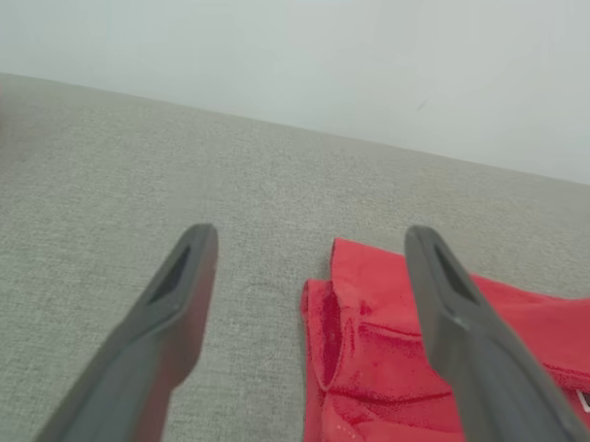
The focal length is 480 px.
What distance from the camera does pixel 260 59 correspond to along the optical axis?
589mm

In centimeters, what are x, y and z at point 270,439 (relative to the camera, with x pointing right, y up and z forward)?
(-1.0, -8.8, 18.6)

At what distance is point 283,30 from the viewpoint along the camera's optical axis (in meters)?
0.57

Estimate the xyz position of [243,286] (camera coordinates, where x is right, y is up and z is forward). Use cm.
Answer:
(-2.7, -3.4, 24.5)

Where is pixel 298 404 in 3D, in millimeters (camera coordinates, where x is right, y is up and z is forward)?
(2, -79, 200)

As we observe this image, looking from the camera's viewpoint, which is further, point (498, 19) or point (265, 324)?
point (498, 19)

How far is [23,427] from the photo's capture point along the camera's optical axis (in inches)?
6.71

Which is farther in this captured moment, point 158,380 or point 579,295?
point 579,295

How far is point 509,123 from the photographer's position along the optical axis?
64.9 centimetres

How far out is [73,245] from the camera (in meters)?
0.24

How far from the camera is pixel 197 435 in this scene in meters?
0.18

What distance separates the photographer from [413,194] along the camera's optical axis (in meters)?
0.37

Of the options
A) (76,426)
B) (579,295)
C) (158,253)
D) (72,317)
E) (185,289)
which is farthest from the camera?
(579,295)

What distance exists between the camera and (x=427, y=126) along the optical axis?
647mm

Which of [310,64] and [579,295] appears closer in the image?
[579,295]

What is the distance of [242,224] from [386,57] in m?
0.40

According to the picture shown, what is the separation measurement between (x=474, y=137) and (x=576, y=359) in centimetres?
48.1

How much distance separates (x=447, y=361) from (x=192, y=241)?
0.06 meters

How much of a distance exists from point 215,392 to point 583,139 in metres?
0.67

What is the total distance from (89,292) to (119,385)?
0.17 meters

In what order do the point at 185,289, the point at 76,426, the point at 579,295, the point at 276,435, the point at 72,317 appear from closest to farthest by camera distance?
the point at 76,426
the point at 185,289
the point at 276,435
the point at 72,317
the point at 579,295

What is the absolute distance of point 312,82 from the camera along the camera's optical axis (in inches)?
23.89

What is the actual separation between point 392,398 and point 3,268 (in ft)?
0.63
